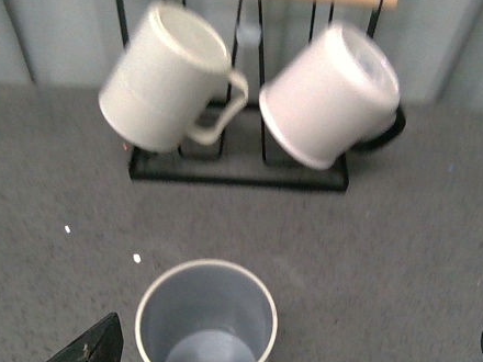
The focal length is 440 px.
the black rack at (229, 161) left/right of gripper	left
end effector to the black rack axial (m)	0.364
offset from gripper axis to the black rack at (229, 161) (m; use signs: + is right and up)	-0.040, -0.104
